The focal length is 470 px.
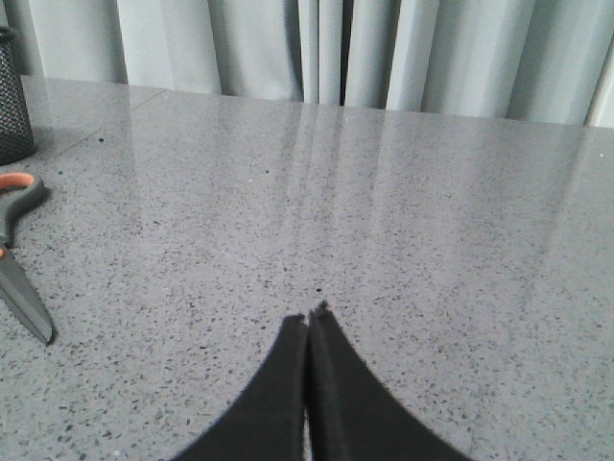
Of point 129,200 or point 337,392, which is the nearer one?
point 337,392

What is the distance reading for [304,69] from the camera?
64.3 centimetres

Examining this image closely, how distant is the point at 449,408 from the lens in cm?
19.6

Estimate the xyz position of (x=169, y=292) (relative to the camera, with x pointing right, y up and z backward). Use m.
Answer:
(-0.076, -0.038, -0.252)

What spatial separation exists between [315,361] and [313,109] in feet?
1.79

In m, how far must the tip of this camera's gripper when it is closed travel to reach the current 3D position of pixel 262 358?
0.10

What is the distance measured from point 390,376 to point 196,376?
8.5 cm

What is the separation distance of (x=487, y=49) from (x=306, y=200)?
1.271ft

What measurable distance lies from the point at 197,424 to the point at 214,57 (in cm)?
56.1

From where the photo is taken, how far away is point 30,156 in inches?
16.09

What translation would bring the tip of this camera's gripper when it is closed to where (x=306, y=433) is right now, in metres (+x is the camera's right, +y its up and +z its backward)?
(-0.002, -0.036, -0.034)

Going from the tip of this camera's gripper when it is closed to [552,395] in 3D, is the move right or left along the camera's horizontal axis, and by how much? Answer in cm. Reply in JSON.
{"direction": "right", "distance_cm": 10.4}

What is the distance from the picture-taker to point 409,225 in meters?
0.34

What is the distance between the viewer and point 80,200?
0.34m

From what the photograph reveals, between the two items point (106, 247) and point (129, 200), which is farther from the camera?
point (129, 200)

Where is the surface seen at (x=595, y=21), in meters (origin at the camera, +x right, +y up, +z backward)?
(0.341, 0.238, -0.567)

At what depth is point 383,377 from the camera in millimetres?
208

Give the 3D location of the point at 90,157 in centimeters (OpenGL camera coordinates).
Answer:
(-19.3, 5.5, -41.4)

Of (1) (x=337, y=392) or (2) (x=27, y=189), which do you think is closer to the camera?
(1) (x=337, y=392)

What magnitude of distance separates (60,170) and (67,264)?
14.9 cm

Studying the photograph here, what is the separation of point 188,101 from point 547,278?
1.563ft

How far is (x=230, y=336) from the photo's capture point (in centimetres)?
22.5

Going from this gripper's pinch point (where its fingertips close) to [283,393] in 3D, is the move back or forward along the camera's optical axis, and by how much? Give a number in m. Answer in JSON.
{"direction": "back", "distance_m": 0.039}

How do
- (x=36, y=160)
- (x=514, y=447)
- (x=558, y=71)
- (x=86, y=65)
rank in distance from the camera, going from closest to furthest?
1. (x=514, y=447)
2. (x=36, y=160)
3. (x=558, y=71)
4. (x=86, y=65)

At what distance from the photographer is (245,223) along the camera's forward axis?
0.33 metres

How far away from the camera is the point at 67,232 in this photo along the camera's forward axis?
299 mm

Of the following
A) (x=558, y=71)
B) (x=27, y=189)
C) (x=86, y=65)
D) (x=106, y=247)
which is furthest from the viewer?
(x=86, y=65)
